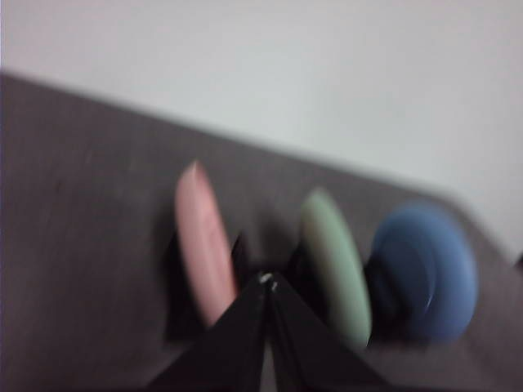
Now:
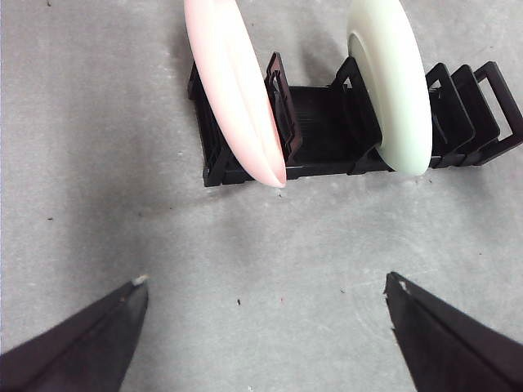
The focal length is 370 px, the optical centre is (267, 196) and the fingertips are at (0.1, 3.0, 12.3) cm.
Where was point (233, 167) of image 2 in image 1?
[193, 325]
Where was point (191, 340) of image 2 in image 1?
out of view
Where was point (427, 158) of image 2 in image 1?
[367, 327]
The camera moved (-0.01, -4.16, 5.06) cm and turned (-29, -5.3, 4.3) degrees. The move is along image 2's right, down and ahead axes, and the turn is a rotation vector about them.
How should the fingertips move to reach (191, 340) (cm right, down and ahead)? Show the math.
In image 1: out of view, so can't triangulate
Estimated depth ≈ 32.0 cm
Right of the camera = (x − centre x) × depth ÷ focal length = (191 − 267) × 32.0 ÷ 370 = -6.6 cm
Down from the camera = (y − centre y) × depth ÷ focal length = (340 − 196) × 32.0 ÷ 370 = 12.5 cm
From the fingertips = (right, down, depth) − fingertips = (-6.6, 12.5, 32.0) − (0.1, 3.0, 12.3) = (-6.7, 9.5, 19.7) cm
Is that point where the fingertips would close? no
